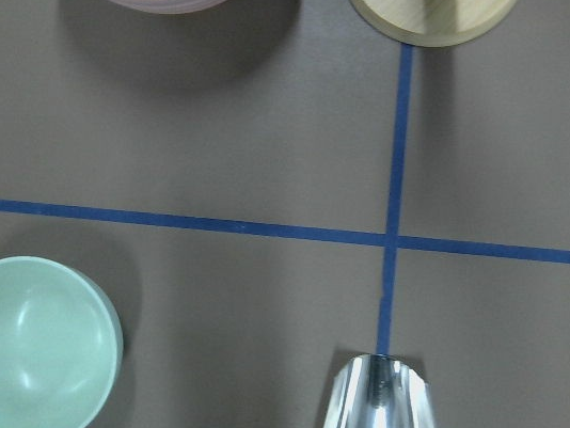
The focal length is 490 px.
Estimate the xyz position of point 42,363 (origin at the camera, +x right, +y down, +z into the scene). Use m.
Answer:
(-0.196, 0.121, 0.400)

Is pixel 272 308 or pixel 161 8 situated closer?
pixel 161 8

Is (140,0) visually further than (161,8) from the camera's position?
No

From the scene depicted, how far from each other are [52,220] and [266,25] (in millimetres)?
239

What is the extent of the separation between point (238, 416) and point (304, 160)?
0.21 metres

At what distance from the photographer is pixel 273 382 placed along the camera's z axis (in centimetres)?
39.2

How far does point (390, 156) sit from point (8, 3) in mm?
346

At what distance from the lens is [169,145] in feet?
1.33

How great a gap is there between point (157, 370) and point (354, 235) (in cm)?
19.3

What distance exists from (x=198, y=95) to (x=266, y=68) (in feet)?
0.20

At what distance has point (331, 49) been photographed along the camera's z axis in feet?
1.31

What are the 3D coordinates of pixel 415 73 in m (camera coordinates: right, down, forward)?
(0.105, -0.113, 0.394)

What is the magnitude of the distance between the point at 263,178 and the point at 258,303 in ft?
0.33

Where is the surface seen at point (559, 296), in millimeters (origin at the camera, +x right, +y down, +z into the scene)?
(213, 64, 380)

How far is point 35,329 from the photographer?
402mm

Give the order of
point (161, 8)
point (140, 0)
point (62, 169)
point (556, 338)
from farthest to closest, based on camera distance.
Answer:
point (62, 169), point (556, 338), point (161, 8), point (140, 0)

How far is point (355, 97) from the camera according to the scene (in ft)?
1.30

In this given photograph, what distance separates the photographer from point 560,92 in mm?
386

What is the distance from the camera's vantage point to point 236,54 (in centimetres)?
40.4

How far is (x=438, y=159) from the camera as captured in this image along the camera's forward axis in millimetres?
390

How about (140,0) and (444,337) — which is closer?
(140,0)

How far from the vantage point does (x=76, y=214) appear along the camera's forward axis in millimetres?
409

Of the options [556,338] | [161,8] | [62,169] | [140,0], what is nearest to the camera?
[140,0]
